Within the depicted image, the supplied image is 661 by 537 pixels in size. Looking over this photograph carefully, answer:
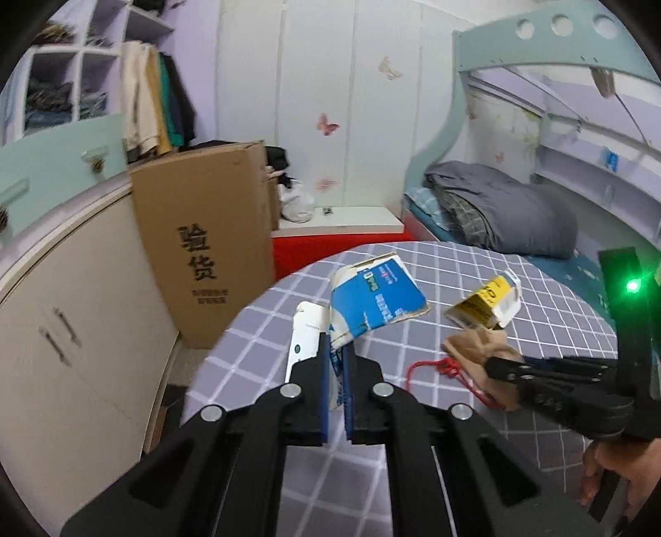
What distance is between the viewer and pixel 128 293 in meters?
0.64

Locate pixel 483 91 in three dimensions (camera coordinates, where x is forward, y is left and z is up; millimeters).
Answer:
(1088, -974, 1199)

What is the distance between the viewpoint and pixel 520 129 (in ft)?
4.00

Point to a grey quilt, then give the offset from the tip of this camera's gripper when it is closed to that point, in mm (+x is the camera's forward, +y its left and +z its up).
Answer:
(503, 219), offset (755, -727, 282)

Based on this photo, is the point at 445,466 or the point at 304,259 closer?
the point at 445,466

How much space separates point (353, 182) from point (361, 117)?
1.277ft

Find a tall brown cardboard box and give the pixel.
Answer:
(206,256)

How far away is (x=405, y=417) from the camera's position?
0.200 ft

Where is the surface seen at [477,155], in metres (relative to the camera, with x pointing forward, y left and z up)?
(1.341, -0.956, 0.804)

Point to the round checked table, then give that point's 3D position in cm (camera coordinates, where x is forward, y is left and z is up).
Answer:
(366, 475), at (12.4, -2.1, -12.6)

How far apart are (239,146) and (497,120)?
163.1 centimetres

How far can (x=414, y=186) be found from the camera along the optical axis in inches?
55.65

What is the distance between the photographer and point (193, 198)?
0.67m

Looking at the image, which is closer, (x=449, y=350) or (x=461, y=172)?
(x=449, y=350)

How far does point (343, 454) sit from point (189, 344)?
1.11m

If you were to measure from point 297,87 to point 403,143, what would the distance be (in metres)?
0.68

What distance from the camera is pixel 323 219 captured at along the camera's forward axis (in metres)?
1.30

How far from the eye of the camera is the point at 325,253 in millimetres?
1262

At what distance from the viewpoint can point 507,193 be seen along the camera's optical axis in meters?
0.95

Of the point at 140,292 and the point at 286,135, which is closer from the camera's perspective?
the point at 140,292

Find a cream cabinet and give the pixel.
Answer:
[61, 343]
